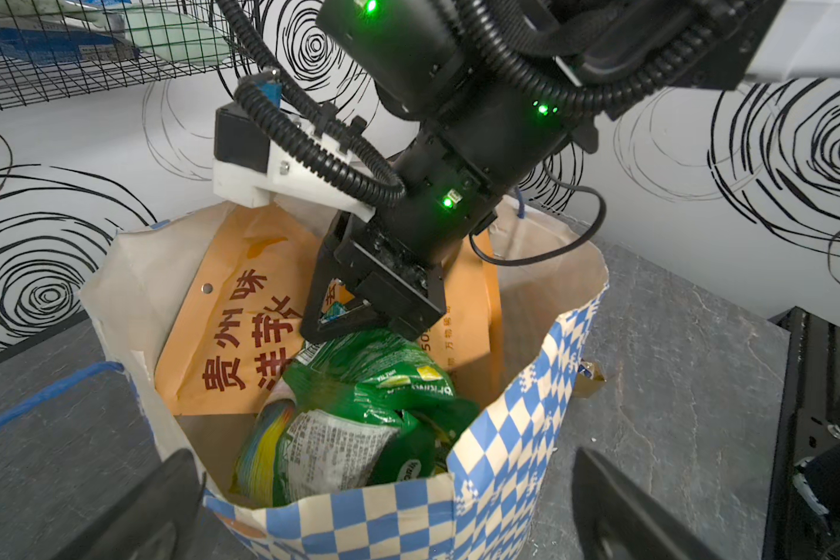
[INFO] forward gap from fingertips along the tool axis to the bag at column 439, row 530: 31 millimetres.
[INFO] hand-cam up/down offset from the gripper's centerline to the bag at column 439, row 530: 79 millimetres down.
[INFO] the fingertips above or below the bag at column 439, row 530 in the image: Above.
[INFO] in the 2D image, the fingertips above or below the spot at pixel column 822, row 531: Above.
